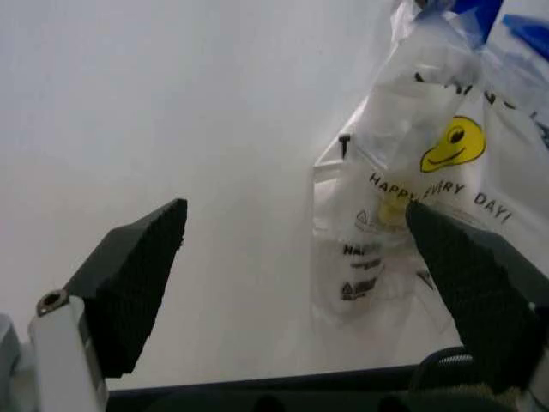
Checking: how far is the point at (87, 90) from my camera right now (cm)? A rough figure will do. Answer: 45 cm
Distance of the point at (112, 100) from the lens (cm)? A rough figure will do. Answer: 45 cm
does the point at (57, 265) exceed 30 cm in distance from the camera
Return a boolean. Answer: True
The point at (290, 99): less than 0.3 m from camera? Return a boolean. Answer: False
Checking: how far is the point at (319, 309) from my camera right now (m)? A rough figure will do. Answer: 0.52 m
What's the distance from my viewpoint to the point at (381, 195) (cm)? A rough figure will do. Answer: 47 cm
